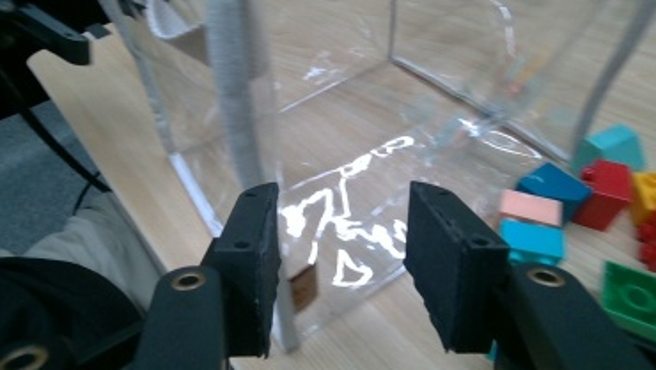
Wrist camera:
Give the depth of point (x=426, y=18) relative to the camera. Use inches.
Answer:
roughly 18.1 inches
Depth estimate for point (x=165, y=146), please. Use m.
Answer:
roughly 0.326 meters
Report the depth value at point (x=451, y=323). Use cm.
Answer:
roughly 8.0 centimeters
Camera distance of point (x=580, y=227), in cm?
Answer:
roughly 25.7 centimeters
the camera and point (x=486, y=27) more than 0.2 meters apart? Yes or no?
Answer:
yes
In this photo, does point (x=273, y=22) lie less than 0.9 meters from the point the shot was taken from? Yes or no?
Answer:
yes
